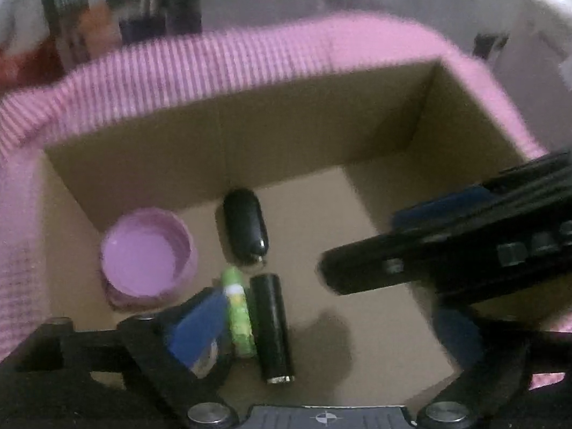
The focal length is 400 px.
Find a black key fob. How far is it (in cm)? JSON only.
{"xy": [247, 227], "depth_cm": 28.9}
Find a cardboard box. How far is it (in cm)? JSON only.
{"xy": [241, 128], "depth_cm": 26.8}
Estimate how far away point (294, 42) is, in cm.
42.4
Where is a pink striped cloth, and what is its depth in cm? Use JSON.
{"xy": [231, 47], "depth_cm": 39.9}
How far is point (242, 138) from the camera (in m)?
0.275
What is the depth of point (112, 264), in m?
0.249
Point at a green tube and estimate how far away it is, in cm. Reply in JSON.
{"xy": [239, 313], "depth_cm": 25.1}
